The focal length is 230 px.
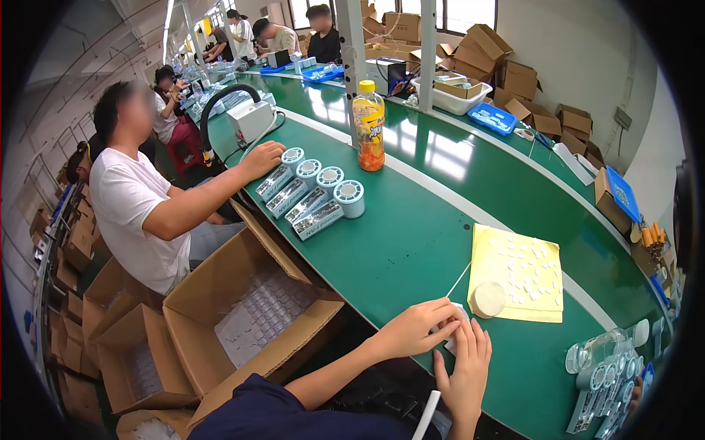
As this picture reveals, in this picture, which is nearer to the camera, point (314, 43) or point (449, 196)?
point (449, 196)

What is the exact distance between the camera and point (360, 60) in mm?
396

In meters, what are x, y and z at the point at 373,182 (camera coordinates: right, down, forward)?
(0.064, -0.081, 0.530)

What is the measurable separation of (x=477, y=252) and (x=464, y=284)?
68mm

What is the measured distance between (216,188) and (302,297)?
462 mm

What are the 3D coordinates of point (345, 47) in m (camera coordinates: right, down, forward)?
(-0.002, -0.365, 0.387)

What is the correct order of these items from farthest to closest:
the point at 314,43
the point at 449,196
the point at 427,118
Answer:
the point at 314,43, the point at 427,118, the point at 449,196

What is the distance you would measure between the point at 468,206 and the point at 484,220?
0.159 ft

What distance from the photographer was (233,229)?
80.4 centimetres

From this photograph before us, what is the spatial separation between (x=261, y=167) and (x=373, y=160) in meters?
0.295

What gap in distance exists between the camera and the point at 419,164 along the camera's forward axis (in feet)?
2.907

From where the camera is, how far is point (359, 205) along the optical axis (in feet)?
1.488

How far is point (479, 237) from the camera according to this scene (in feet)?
1.254

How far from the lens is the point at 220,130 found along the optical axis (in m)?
1.035

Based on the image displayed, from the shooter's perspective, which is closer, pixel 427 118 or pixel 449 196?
pixel 449 196

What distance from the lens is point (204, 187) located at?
472 mm

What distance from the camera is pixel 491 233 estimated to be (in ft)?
1.261

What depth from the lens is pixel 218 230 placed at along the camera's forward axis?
0.783m

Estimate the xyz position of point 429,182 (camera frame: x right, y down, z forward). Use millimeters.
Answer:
(198, -80, 507)

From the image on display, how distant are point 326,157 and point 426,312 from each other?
0.470 metres

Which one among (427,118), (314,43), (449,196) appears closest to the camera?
(449,196)

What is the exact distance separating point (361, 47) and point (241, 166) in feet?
1.371
